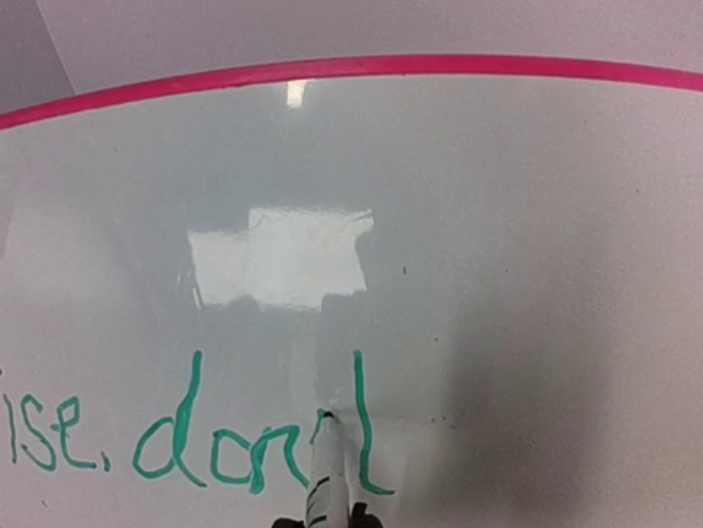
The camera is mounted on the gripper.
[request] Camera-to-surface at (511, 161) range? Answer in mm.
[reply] 126 mm
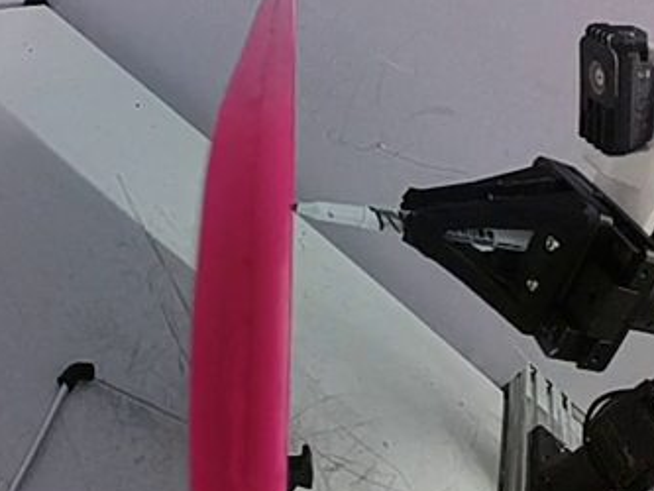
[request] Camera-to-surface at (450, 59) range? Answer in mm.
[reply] 661 mm
